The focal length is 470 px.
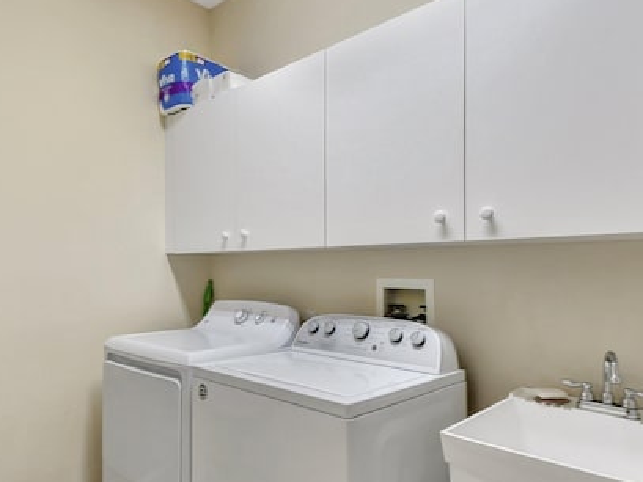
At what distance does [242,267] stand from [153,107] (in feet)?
3.24

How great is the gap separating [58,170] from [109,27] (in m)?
0.79

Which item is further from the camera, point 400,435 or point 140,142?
point 140,142

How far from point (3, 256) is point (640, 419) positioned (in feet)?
7.57

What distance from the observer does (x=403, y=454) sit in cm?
136

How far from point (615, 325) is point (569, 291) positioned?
0.15 m

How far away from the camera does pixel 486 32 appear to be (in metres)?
1.46

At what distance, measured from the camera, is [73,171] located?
210 centimetres

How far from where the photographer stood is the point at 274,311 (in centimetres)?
220

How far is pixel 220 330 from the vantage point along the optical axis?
2.29 meters

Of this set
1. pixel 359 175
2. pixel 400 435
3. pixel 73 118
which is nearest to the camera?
pixel 400 435

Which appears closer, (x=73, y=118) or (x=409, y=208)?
(x=409, y=208)

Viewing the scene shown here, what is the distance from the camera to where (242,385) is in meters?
1.43

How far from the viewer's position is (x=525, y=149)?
1379 millimetres

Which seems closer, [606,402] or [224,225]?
[606,402]

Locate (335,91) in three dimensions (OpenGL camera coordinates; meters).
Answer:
(0.04, 0.55, -1.79)

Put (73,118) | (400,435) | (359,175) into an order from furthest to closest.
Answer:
(73,118) → (359,175) → (400,435)

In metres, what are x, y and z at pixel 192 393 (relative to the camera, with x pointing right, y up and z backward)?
(-0.45, -0.53, -1.59)

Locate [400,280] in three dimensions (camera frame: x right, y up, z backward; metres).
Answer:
(0.31, -0.16, -1.96)

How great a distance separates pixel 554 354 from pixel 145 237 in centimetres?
189

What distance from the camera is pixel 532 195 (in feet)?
4.49

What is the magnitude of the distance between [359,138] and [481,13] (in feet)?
1.69

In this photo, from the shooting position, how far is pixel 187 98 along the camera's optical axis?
2.37m
